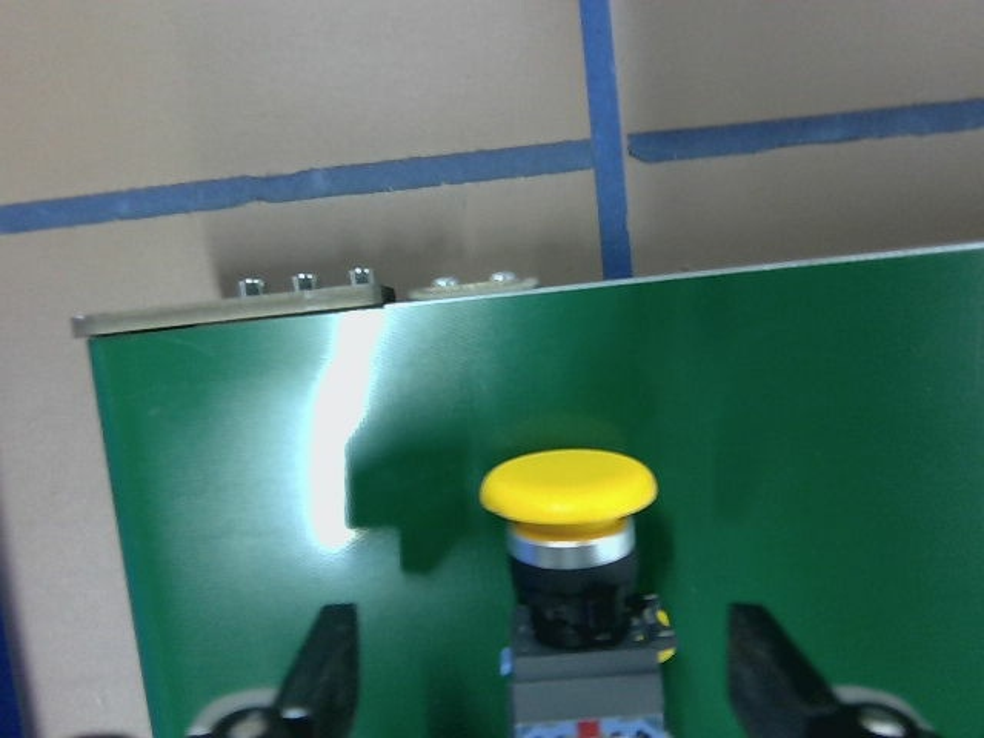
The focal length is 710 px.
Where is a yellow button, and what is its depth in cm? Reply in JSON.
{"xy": [569, 485], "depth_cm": 16.8}
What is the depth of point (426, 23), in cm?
24.0
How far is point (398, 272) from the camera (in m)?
0.248
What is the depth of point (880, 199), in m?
0.242
